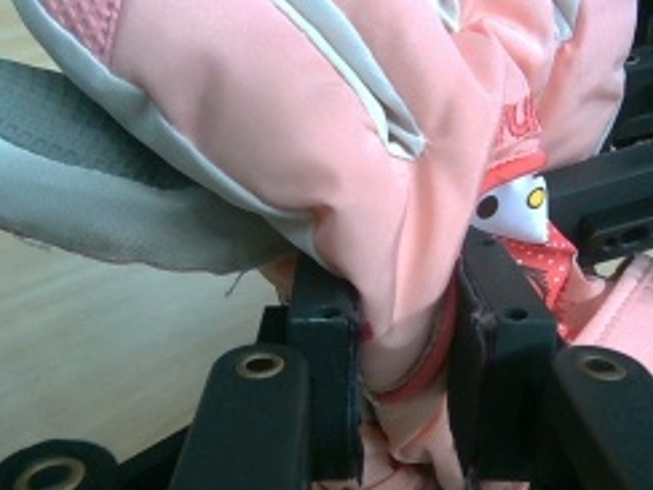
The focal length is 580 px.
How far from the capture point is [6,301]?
25.4cm

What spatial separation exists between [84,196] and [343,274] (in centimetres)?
3.8

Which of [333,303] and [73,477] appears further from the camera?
[333,303]

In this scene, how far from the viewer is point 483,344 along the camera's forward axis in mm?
76

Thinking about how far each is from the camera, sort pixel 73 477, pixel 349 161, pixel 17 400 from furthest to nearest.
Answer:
pixel 17 400 → pixel 349 161 → pixel 73 477

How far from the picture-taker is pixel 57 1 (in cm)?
7.0

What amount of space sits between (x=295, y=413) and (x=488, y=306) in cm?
3.1

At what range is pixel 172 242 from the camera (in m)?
0.089

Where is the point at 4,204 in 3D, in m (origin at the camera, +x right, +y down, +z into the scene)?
(-0.044, -0.005, 0.080)

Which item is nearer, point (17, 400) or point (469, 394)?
point (469, 394)

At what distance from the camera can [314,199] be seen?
0.080 metres

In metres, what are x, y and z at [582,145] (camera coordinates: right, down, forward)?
(0.049, -0.019, 0.111)

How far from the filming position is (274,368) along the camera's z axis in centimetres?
7.3

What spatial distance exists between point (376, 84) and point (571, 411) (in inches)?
1.92

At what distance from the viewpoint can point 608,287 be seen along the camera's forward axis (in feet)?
0.437

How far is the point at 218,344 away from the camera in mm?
279

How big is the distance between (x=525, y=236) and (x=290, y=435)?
0.058 m

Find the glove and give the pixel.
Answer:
[311, 84]
